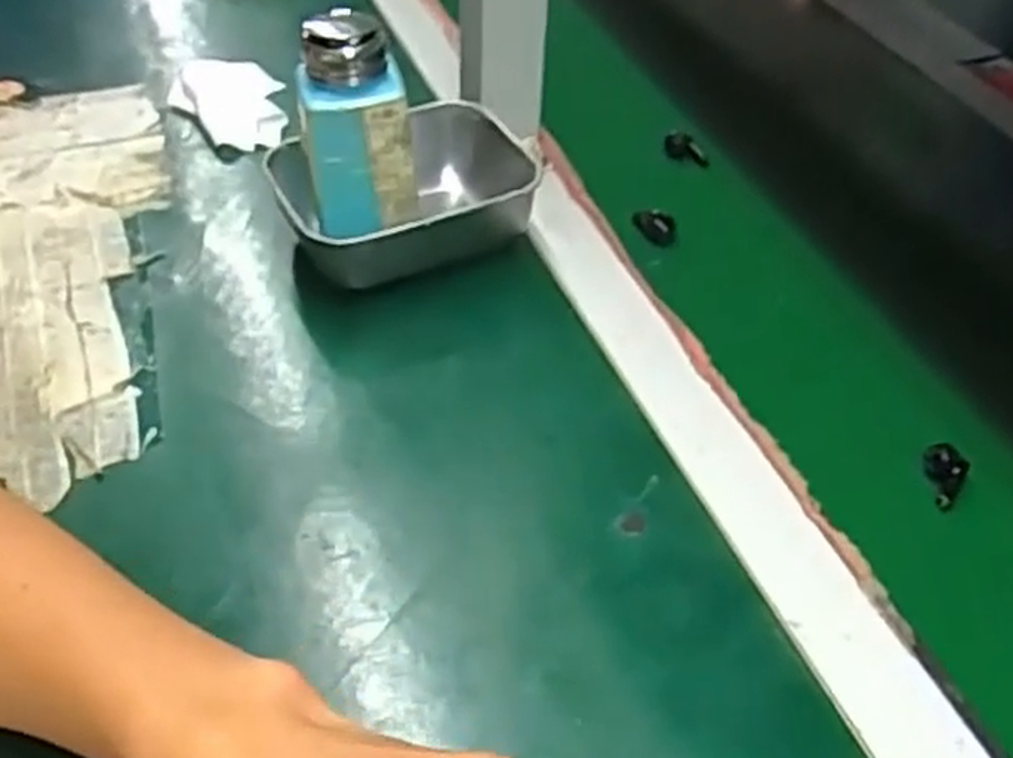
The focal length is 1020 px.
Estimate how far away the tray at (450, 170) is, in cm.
57.3
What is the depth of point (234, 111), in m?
0.67
